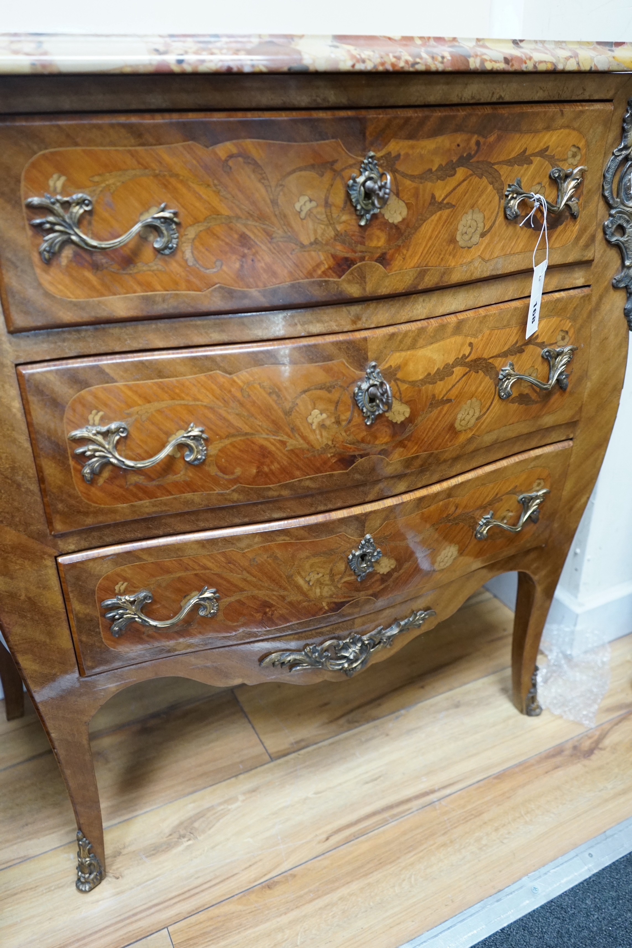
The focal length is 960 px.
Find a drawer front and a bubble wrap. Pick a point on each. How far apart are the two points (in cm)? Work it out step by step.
Drawer front: at (295, 413), depth ~ 103.9 cm
Bubble wrap: at (573, 674), depth ~ 164.2 cm
Offset in the image plane ~ 61.5 cm
Depth offset = 164.2 - 103.9 = 60.3 cm
Distance = sqrt(offset in the image plane**2 + depth offset**2) = sqrt(61.5**2 + 60.3**2) = 86.1 cm
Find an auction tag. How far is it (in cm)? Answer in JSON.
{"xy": [535, 298], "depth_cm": 112.5}
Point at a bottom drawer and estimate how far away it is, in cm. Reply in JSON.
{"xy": [305, 566], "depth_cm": 113.1}
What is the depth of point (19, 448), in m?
0.969
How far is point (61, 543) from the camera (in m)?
1.029
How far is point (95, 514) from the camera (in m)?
1.018
